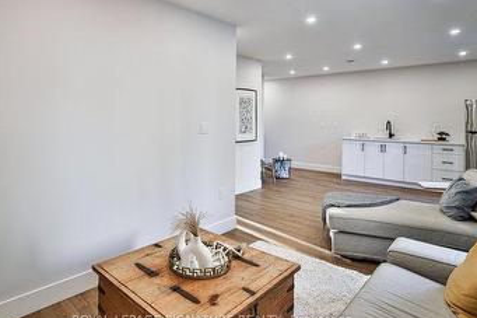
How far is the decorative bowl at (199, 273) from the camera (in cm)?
156.1
